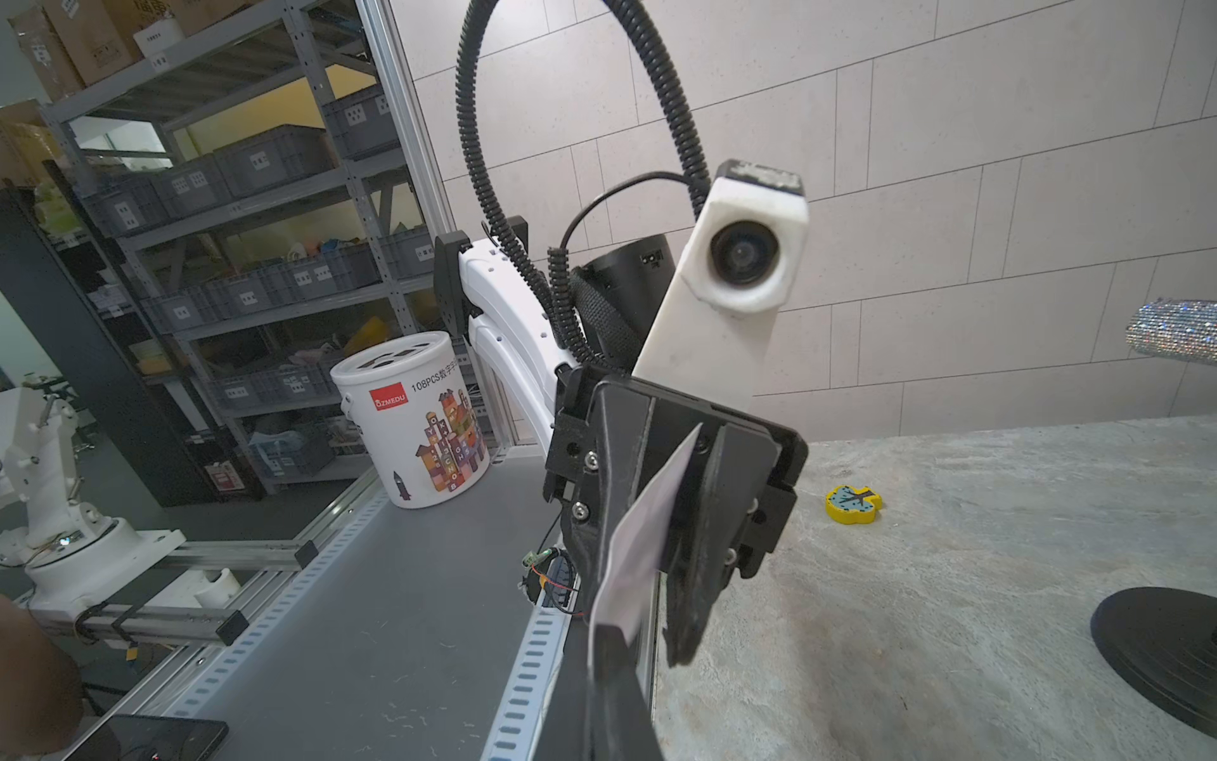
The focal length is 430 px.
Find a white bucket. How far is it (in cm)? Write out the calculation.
Position in the image: (403, 389)
Endpoints: (385, 342), (439, 502)
Apparent size = √((439 - 385)² + (502 - 342)²) = 169 px
Actual size ≈ 26.4 cm
Depth = focal length · actual size / apparent size = 430 · 26.4 / 169 = 67.2 cm
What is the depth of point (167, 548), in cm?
71.8
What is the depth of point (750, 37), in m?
0.505
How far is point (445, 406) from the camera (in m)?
0.660
